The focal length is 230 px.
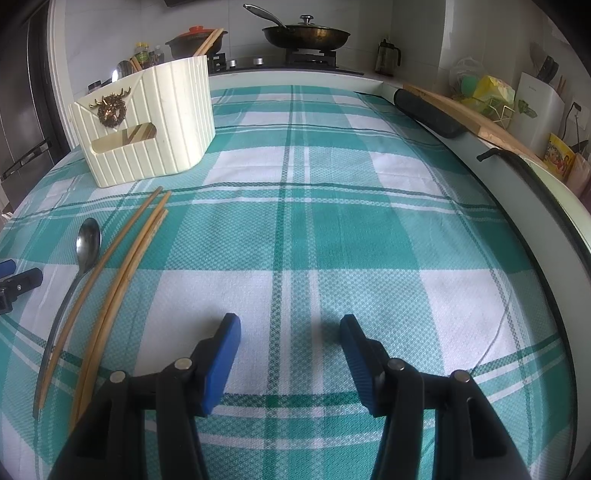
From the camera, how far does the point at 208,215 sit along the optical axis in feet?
0.599

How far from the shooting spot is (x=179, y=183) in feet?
0.711

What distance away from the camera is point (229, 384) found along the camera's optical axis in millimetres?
97

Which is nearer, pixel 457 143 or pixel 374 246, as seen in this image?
pixel 374 246

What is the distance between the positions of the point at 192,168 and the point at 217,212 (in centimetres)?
9.3

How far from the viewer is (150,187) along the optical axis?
21.5 cm

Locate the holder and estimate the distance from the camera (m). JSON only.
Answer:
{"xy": [148, 127], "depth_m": 0.182}

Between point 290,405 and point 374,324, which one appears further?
point 374,324

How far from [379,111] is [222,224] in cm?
45.2

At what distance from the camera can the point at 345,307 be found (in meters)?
0.129

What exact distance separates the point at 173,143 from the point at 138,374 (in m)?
0.210

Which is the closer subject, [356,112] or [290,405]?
[290,405]

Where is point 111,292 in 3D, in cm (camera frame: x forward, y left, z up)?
(12.1, 12.6, -3.4)

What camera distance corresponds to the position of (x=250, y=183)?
8.33 inches

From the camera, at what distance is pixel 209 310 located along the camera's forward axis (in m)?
0.125

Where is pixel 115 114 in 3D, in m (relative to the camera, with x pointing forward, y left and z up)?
(0.159, 0.180, 0.133)

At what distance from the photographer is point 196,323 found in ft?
0.390

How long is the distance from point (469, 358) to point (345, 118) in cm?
39.1
